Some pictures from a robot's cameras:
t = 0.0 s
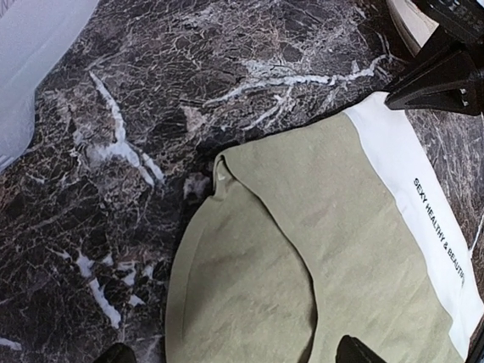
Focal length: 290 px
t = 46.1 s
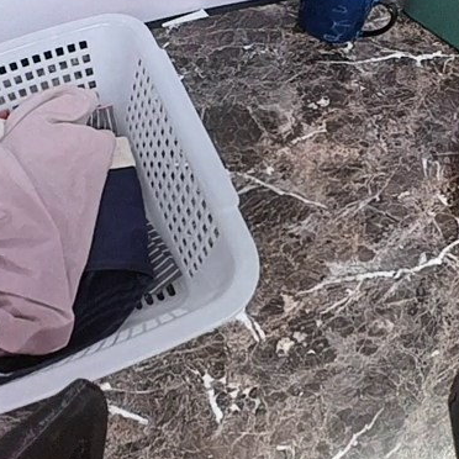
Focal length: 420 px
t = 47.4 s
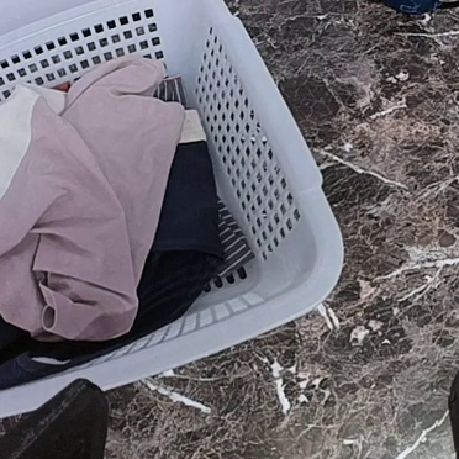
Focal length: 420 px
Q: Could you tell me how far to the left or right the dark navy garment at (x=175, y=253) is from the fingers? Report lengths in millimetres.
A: Looks like 70mm to the left.
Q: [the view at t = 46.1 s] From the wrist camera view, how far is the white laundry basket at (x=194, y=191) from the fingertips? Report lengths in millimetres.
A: I estimate 199mm.
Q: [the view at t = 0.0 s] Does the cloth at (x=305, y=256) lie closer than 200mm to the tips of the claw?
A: yes
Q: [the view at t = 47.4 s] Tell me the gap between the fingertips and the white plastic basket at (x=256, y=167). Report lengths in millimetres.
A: About 199mm.
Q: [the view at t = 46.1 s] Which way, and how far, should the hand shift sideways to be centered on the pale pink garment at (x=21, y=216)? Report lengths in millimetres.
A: Looks like 170mm to the left.
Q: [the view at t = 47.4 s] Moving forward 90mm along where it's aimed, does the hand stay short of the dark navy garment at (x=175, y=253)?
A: yes
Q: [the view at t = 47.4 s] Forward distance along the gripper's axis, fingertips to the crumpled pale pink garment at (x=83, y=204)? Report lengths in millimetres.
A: Something like 158mm.
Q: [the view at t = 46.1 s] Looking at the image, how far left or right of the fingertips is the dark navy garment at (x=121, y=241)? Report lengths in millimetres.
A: Around 117mm to the left.
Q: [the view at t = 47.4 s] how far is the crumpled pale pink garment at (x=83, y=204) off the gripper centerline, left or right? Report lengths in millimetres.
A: Roughly 120mm to the left.
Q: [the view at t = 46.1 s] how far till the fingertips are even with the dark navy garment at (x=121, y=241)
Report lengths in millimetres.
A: The dark navy garment at (x=121, y=241) is 200mm ahead.
